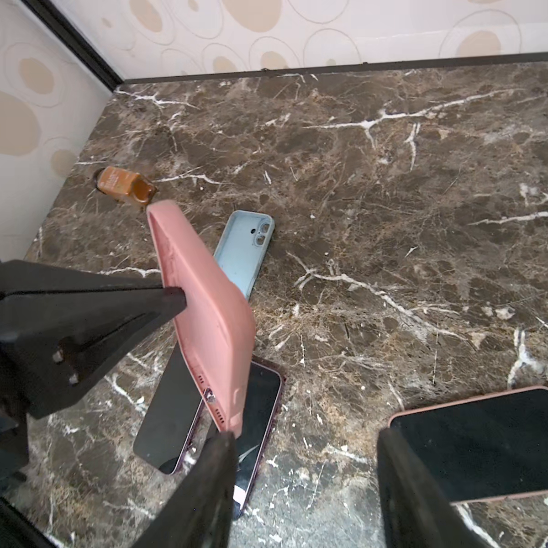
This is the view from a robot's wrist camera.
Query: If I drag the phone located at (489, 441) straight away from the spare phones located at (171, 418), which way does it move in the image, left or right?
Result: Right
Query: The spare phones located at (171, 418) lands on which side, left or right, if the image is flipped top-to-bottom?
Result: Left
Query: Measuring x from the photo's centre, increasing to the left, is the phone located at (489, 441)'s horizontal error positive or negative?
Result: Negative
